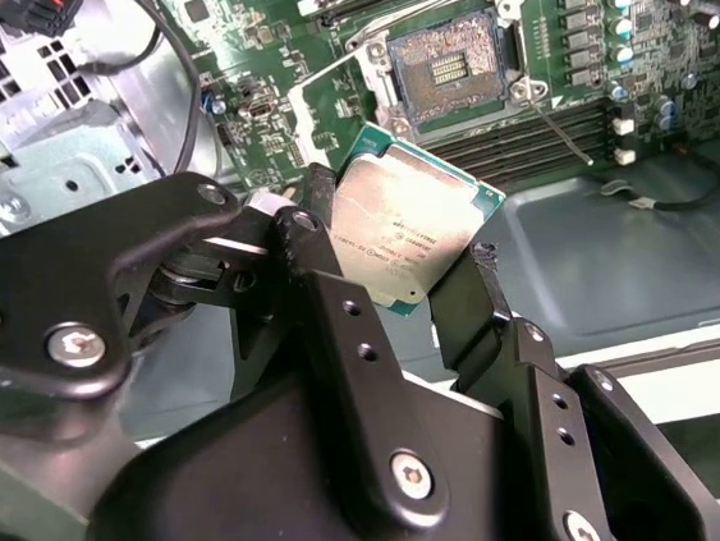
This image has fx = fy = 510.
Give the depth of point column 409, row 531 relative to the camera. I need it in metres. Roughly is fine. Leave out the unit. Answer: 0.06
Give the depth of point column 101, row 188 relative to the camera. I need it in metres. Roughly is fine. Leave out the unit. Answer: 0.24
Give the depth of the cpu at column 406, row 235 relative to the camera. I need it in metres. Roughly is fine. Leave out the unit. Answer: 0.15
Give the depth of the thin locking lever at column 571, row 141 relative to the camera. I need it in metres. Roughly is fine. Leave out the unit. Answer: 0.30
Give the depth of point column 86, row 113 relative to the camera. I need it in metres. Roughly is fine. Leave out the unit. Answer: 0.24
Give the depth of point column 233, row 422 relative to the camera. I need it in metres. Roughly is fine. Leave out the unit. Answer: 0.07
